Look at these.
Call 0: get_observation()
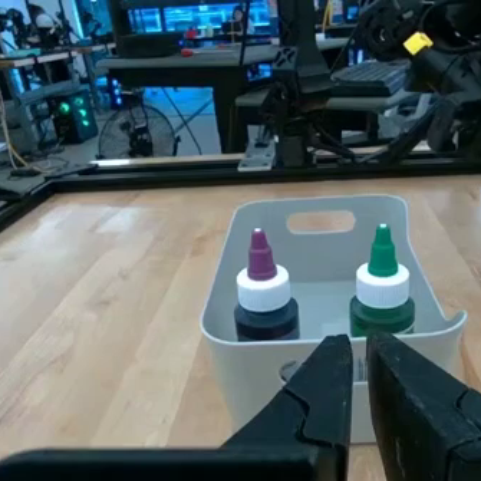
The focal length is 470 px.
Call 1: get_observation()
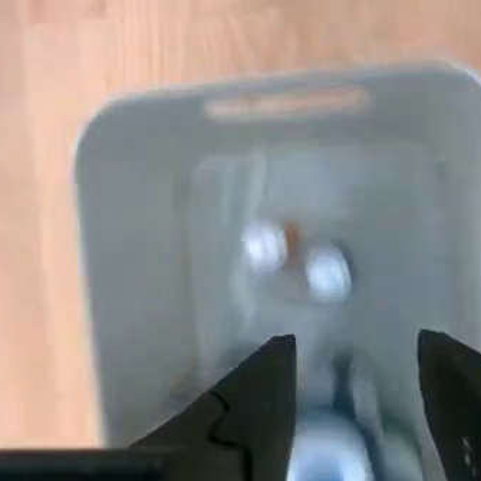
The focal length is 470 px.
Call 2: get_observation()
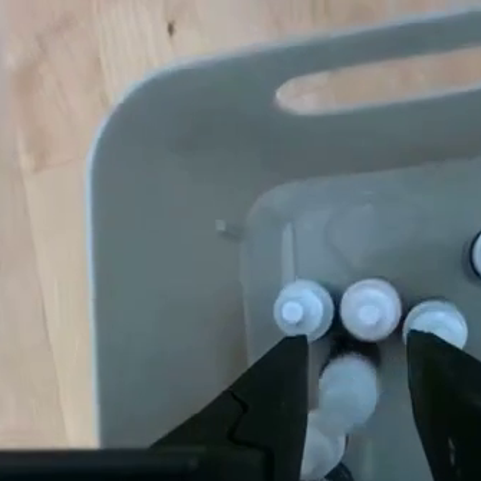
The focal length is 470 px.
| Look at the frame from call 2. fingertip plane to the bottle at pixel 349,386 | 1.7 cm. |
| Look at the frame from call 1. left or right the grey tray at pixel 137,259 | Left. |
